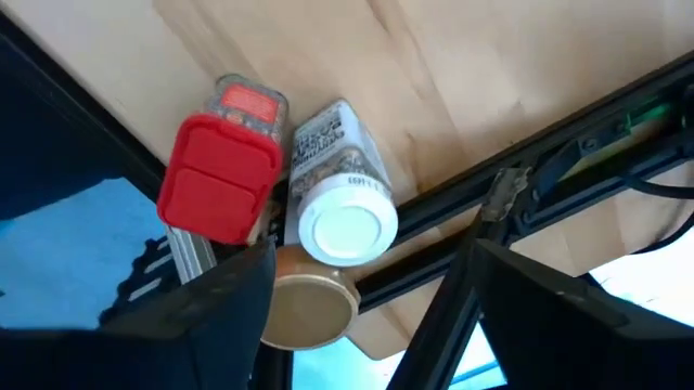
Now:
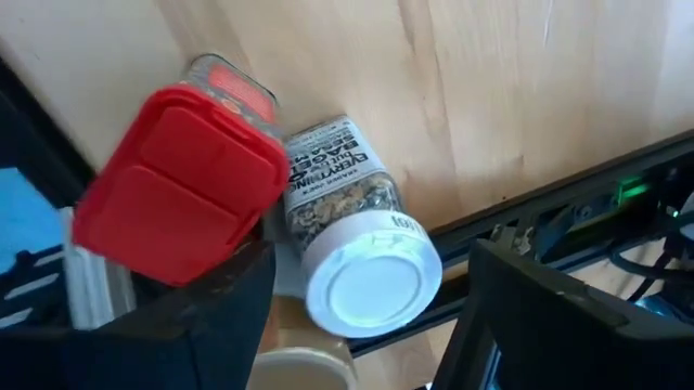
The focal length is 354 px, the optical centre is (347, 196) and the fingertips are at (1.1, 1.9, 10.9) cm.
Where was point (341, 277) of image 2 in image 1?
[318, 224]
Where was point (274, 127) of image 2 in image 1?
[274, 124]
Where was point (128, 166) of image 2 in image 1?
[179, 169]
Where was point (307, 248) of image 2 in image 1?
[299, 207]
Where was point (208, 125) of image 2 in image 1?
[219, 136]
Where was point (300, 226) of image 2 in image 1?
[297, 193]
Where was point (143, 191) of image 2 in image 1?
[191, 184]
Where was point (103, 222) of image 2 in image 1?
[174, 207]
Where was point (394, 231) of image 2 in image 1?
[347, 187]
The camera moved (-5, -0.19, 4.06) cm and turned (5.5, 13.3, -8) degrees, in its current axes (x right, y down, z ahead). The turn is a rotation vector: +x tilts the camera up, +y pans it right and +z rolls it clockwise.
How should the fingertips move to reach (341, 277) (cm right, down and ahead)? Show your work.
Same point in image 1: (318, 224)
Lens distortion: small
Without the rotation = (318, 224) rotated by (-5.5, -13.3, 8) degrees = (225, 250)
Shift in x = 225 − 341 = -116 px
Pixels from centre = 225 − 347 = -122 px
Depth = (focal length × move right − pixels from centre × move ahead) ÷ shift = (354 × (-5) − (-122) × 4.06) ÷ (-116) = (-1770 − (-495.32)) ÷ (-116) = -1274.68 ÷ (-116) = 11.0 cm
Right of the camera = (x − centre x) × depth ÷ focal length = (341 − 347) × 11.0 ÷ 354 = -0.2 cm
Down from the camera = (y − centre y) × depth ÷ focal length = (277 − 196) × 11.0 ÷ 354 = 2.5 cm
Offset = (right, down, depth) − fingertips = (-0.2, 2.5, 11.0) − (1.1, 1.9, 10.9) = (-1.3, 0.6, 0.1) cm
Is that point where the fingertips would close? yes
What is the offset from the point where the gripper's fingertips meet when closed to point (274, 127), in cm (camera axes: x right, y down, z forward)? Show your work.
Same point in image 1: (274, 124)
Lens distortion: small
Without the rotation = (274, 124) rotated by (-5.5, -13.3, 8) degrees = (194, 139)
Shift in x = 194 − 274 = -80 px
Pixels from centre = 194 − 347 = -153 px
Depth = (focal length × move right − pixels from centre × move ahead) ÷ shift = (354 × (-5) − (-153) × 4.06) ÷ (-80) = (-1770 − (-621.18)) ÷ (-80) = -1148.82 ÷ (-80) = 14.4 cm
Right of the camera = (x − centre x) × depth ÷ focal length = (274 − 347) × 14.4 ÷ 354 = -3.0 cm
Down from the camera = (y − centre y) × depth ÷ focal length = (127 − 196) × 14.4 ÷ 354 = -2.8 cm
Offset = (right, down, depth) − fingertips = (-3.0, -2.8, 14.4) − (1.1, 1.9, 10.9) = (-4.1, -4.7, 3.5) cm
Is that point where the fingertips would close? no
